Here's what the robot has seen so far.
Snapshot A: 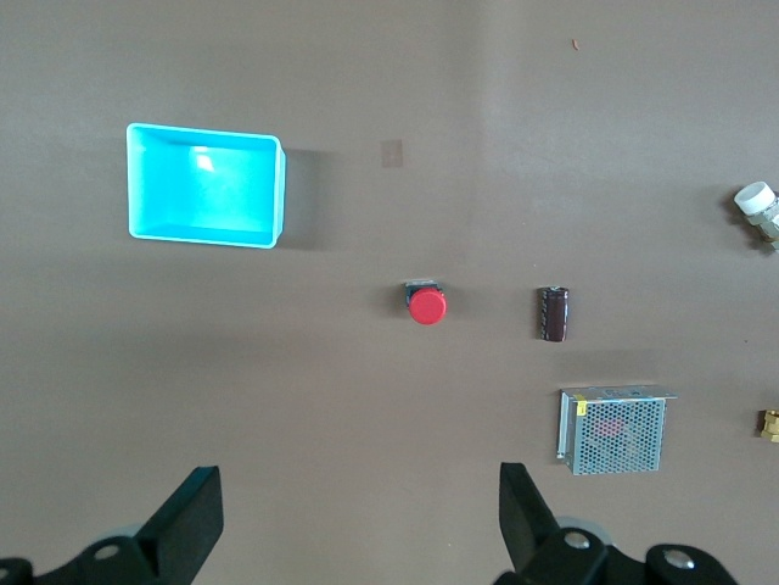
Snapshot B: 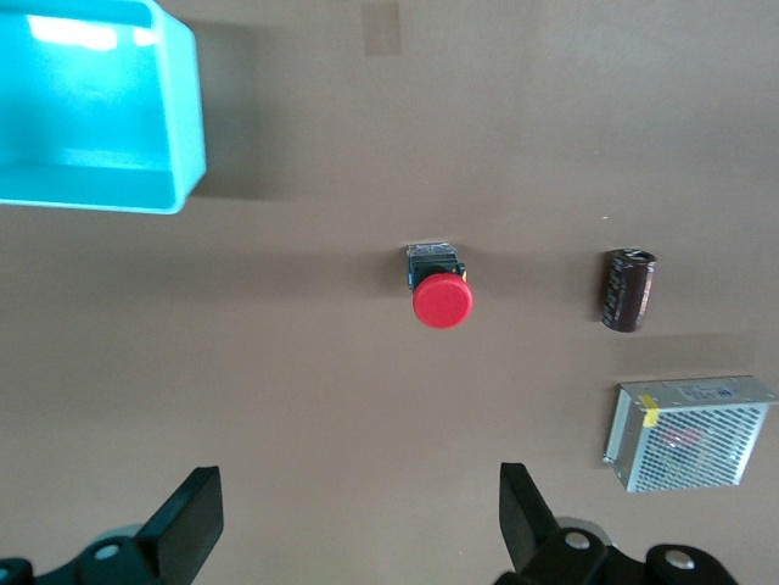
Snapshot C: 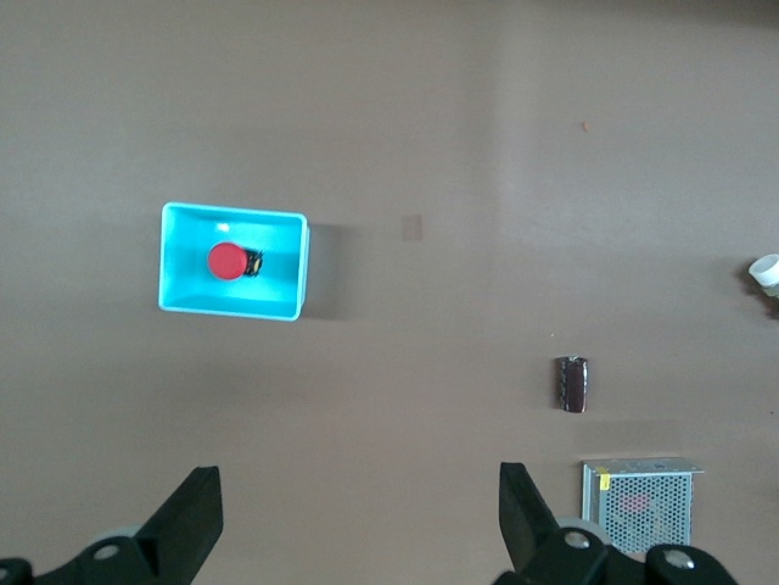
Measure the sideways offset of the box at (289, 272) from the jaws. 112 mm to the left
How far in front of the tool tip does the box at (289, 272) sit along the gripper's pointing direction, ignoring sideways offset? 394 mm
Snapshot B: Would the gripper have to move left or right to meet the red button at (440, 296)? Right
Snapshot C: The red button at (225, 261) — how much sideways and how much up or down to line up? 156 mm to the left, 71 mm up
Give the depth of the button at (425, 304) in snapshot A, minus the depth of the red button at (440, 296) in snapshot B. 189 mm
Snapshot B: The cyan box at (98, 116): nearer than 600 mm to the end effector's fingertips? Yes
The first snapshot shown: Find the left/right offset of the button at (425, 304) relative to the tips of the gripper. 43 mm to the right
